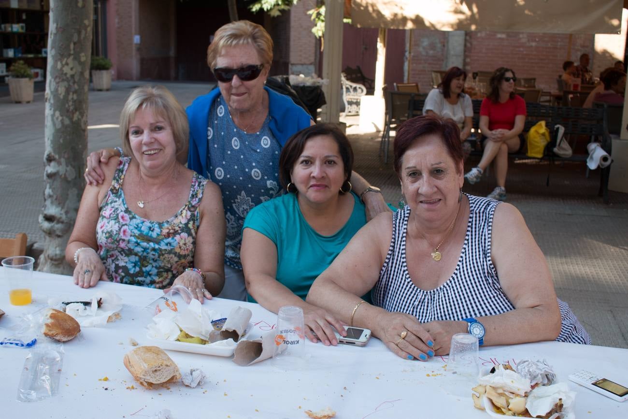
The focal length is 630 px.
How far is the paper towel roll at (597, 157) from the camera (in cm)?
775.8
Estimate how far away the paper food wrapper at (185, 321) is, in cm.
222.9
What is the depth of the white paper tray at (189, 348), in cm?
213.9
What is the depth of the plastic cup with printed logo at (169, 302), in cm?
261.7
